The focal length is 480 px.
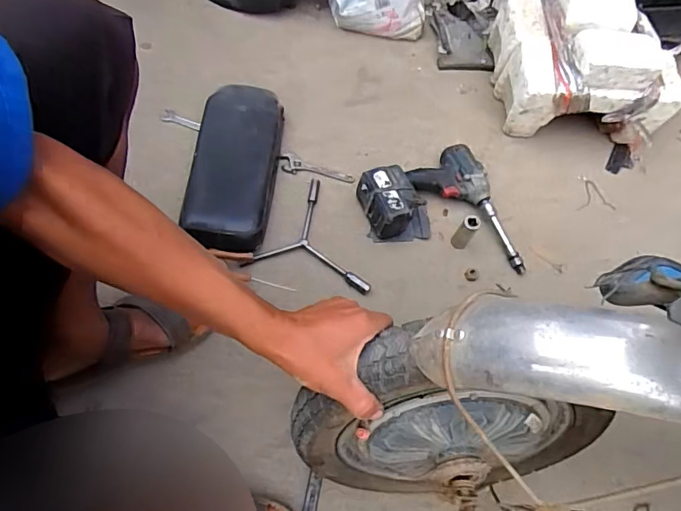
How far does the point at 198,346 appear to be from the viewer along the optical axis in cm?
73.5

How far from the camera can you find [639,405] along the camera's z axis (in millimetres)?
319

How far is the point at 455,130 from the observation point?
0.980 m

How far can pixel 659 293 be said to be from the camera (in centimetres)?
41.5

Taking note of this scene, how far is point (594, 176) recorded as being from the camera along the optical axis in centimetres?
95.7

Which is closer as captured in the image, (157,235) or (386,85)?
(157,235)

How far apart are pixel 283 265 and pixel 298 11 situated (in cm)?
62.3

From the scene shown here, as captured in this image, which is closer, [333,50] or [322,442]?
[322,442]

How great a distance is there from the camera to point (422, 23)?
1.063 m

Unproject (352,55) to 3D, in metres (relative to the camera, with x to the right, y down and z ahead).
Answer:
(0.027, -0.436, 1.040)

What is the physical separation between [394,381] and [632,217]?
2.419ft

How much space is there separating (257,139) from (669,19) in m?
0.943

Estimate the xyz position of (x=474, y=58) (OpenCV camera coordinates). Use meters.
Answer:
(0.302, -0.443, 1.073)

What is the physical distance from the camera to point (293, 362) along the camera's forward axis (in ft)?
1.400

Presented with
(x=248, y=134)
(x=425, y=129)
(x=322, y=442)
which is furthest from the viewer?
(x=425, y=129)

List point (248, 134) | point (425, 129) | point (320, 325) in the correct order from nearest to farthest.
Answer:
point (320, 325)
point (248, 134)
point (425, 129)

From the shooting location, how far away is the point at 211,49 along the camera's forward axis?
3.284ft

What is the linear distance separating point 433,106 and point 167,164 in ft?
1.816

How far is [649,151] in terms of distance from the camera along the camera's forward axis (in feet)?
3.292

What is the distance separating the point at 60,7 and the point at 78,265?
0.226 meters

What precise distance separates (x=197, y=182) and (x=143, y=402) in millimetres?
359

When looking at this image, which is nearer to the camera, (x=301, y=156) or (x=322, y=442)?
(x=322, y=442)

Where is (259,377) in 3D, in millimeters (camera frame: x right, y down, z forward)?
(-125, 189, 735)
